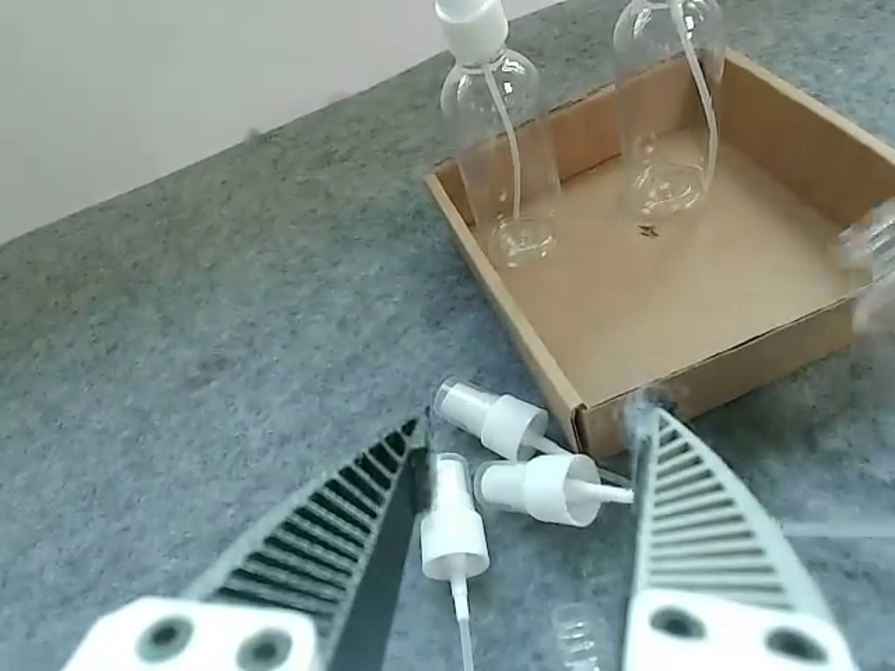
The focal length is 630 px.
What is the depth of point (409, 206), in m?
0.355
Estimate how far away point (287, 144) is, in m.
0.430
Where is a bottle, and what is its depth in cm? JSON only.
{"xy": [492, 87], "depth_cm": 23.4}
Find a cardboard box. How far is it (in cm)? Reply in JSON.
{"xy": [709, 308], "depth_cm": 26.0}
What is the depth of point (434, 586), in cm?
22.2
